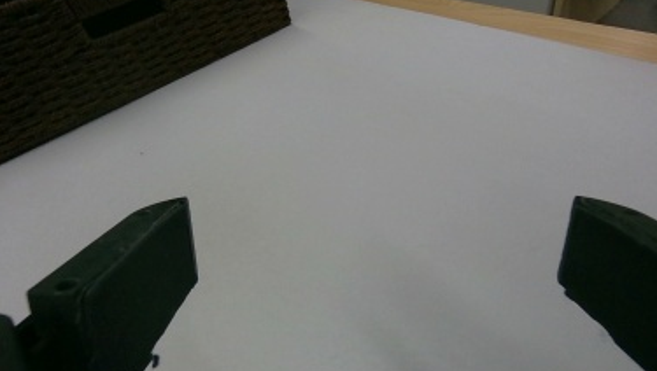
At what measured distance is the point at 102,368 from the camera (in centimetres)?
6.3

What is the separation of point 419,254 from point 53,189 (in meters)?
0.313

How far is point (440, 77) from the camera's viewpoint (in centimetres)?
34.6

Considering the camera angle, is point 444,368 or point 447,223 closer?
point 444,368

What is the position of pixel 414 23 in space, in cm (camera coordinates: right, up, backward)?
(10.1, 19.0, -44.1)

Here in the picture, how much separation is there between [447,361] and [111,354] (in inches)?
5.93

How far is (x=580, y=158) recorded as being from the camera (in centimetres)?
24.3

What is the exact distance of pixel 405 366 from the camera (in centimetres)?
17.5

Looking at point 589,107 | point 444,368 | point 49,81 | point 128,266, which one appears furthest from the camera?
point 49,81

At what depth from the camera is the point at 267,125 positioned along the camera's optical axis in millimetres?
343

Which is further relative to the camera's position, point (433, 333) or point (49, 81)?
point (49, 81)

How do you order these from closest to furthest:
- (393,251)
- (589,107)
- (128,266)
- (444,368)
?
(128,266)
(444,368)
(393,251)
(589,107)

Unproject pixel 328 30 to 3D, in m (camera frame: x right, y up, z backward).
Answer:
(0.000, 0.192, -0.470)

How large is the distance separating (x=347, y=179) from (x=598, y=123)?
7.22 inches

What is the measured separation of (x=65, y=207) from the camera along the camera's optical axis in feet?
1.023

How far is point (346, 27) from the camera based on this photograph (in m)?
0.469

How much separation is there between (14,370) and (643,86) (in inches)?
14.93

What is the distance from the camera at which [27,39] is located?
0.348m

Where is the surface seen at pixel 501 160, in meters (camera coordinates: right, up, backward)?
(0.119, 0.017, -0.257)

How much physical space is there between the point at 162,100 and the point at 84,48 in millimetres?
82

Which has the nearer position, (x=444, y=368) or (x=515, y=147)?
(x=444, y=368)

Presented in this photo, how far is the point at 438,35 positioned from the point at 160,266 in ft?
1.320

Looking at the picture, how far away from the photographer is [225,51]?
46.2 cm
